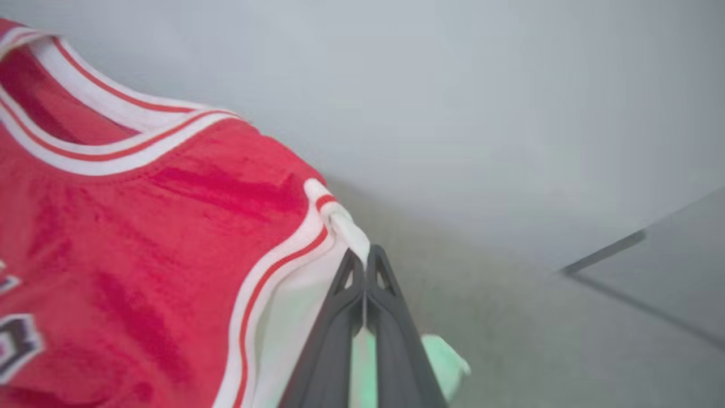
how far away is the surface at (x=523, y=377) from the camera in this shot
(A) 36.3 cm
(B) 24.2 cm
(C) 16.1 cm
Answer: (C) 16.1 cm
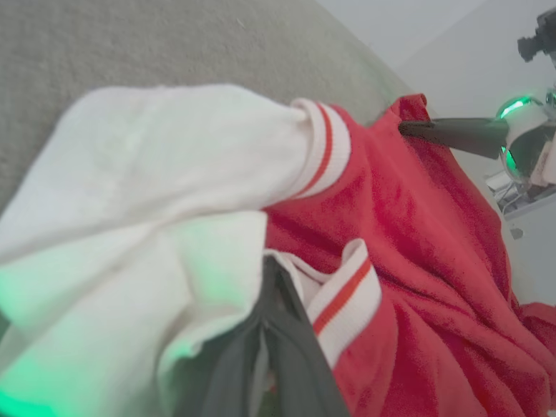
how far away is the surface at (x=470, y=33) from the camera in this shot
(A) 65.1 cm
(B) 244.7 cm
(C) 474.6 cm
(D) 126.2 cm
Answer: (A) 65.1 cm
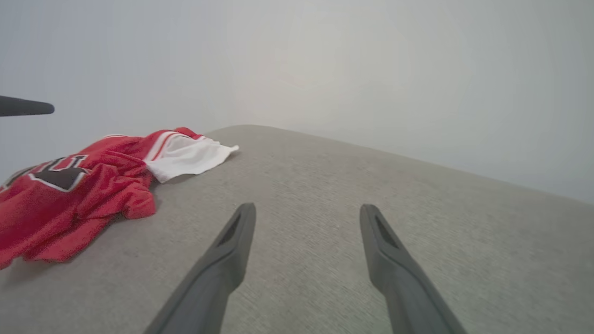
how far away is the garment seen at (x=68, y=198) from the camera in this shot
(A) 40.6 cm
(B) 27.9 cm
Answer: (B) 27.9 cm
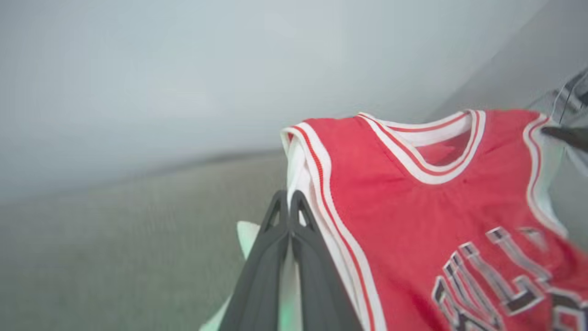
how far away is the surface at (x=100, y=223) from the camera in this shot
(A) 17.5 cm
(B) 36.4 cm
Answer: (A) 17.5 cm
